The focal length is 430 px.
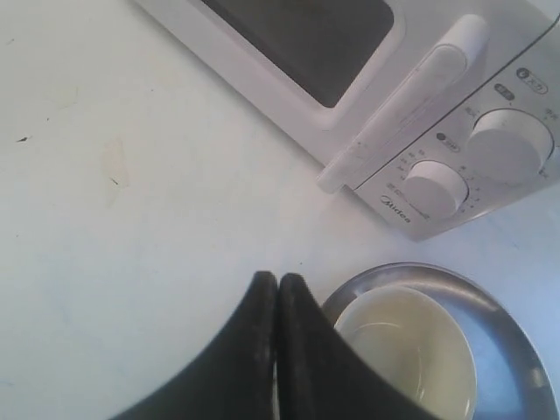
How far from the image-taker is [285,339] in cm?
9.3

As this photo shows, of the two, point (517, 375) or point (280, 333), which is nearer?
point (280, 333)

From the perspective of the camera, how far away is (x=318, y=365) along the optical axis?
0.074 m

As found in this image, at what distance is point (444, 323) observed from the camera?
1.152 feet

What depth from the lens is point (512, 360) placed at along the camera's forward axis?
1.251ft

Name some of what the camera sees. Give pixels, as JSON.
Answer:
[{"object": "bar handle", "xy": [411, 97]}]

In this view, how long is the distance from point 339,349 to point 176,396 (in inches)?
1.26

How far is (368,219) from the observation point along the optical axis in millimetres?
401

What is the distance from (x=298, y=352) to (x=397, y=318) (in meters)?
0.309

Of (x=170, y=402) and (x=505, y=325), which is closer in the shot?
(x=170, y=402)

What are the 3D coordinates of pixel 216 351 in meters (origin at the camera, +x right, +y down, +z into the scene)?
(-0.011, 0.028, 0.078)

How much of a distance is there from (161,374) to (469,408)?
23.1 centimetres

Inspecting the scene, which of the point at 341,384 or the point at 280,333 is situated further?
the point at 280,333

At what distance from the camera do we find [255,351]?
0.257 feet

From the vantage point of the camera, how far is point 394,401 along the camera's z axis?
0.065m

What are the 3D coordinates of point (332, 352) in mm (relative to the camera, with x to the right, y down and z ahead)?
(10, 29, 80)

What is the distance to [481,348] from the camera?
1.253 feet
